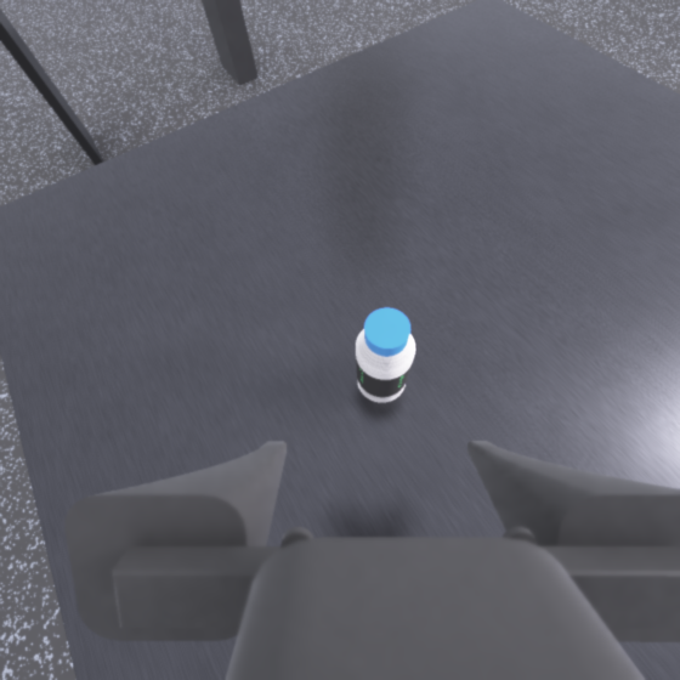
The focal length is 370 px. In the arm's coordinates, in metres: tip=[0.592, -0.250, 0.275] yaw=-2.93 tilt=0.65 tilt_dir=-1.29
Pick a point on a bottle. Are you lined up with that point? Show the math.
Bottle: at (384, 355)
Where the gripper would land if lowered straight down: (369, 492)
Offset right in the picture ≈ 0.012 m
Offset up in the picture ≈ 0.078 m
Picture right, in the arm's axes = (cos(yaw), sin(yaw)) = (cos(-2.93), sin(-2.93)) = (-0.978, -0.210)
Picture up, in the arm's axes = (-sin(yaw), cos(yaw)) = (0.210, -0.978)
Move = offset right × picture right + offset up × picture up = 0.012 × (-0.978, -0.210) + 0.078 × (0.210, -0.978) = (0.005, -0.079) m
Target = tip + move = (0.592, -0.250) + (0.005, -0.079) = (0.597, -0.329) m
Distance to move = √(0.005² + (-0.079)²) = 0.079 m
Lined up (within 0.02 m)? 0.079 ≥ 0.02, so no
